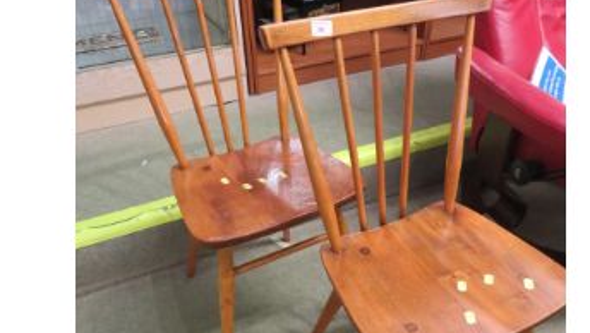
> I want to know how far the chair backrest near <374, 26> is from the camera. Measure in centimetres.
100.3 cm
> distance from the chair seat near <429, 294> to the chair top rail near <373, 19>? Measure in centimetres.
43.6 cm
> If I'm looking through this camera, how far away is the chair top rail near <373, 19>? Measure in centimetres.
100.1 cm
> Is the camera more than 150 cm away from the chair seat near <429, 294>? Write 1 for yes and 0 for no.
0
